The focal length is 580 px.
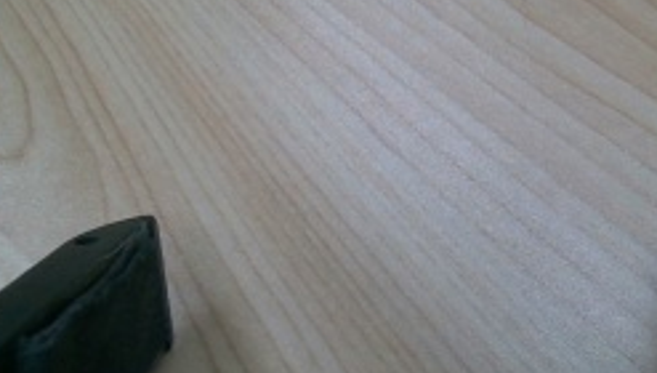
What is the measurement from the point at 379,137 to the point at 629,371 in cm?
6.2

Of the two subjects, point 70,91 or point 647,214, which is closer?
point 647,214

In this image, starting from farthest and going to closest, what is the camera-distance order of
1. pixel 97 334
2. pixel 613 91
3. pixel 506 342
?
pixel 613 91 > pixel 506 342 > pixel 97 334

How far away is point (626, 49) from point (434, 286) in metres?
0.069

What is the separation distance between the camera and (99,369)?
69mm

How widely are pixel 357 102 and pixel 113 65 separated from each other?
5.3 centimetres

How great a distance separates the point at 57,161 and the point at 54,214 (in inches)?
0.45

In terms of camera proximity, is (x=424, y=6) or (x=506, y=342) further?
(x=424, y=6)

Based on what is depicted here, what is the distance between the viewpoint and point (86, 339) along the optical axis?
6.6 centimetres

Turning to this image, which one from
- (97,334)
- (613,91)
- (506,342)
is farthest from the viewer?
(613,91)

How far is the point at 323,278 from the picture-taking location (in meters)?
0.103

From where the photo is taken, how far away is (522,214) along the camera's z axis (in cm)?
10.4

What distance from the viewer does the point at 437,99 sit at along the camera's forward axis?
0.385ft

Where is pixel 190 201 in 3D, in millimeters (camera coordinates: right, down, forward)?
(-25, 3, 112)

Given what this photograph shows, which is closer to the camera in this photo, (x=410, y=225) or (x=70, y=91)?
(x=410, y=225)

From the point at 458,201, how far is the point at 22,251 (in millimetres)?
80

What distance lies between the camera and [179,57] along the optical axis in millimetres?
128

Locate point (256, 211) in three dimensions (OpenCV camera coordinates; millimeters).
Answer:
(-13, 5, 110)

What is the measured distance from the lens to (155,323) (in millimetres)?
86

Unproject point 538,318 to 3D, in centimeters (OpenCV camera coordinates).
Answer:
(3.6, 2.3, 9.6)

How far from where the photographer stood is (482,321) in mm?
97

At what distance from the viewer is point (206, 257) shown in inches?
4.21
